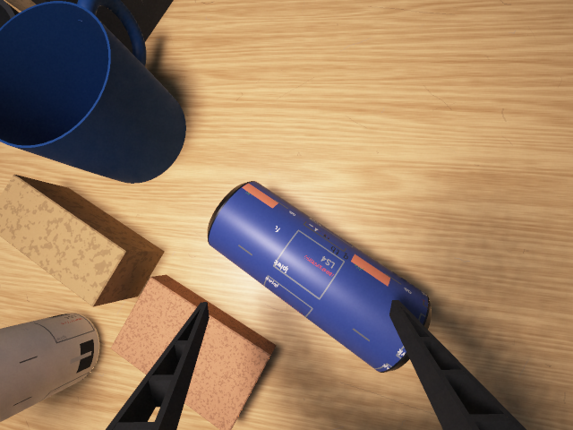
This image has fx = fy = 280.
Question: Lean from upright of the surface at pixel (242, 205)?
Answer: 71°

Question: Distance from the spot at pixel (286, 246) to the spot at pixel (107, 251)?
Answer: 4.7 inches

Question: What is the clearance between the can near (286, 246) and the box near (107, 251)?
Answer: 2.0 inches

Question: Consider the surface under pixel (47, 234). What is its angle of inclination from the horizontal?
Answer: 0°

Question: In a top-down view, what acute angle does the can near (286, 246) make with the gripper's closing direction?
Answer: 35°

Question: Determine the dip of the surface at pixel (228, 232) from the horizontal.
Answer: 20°

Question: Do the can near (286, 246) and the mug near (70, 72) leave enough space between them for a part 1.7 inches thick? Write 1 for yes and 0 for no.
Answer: 1

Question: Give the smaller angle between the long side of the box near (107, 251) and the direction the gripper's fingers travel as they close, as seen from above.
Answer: 31°

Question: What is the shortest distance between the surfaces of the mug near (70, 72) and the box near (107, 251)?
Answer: 1.0 inches

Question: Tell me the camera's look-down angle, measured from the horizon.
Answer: 79°

